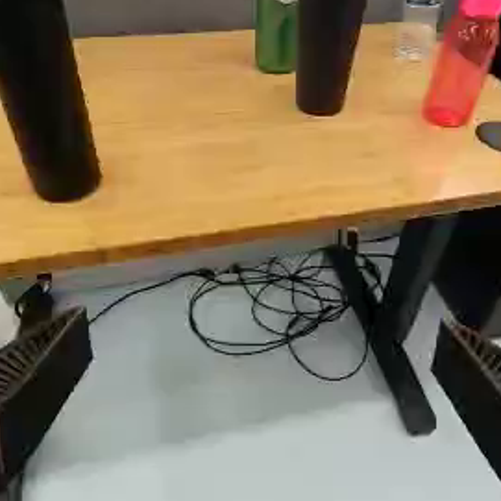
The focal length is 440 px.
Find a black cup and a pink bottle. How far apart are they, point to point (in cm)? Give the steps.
Black cup: at (331, 2), depth ≈ 53.2 cm
Pink bottle: at (468, 48), depth ≈ 55.7 cm
Gap across the image ≈ 18.3 cm
Depth gap = 55.7 − 53.2 = 2.5 cm
Straight-line distance = √(gap across the image² + depth gap²) = √(18.3² + 2.5²) = 18.5 cm
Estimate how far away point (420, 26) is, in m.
0.77
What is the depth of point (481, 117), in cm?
65.2
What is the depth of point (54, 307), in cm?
121.5
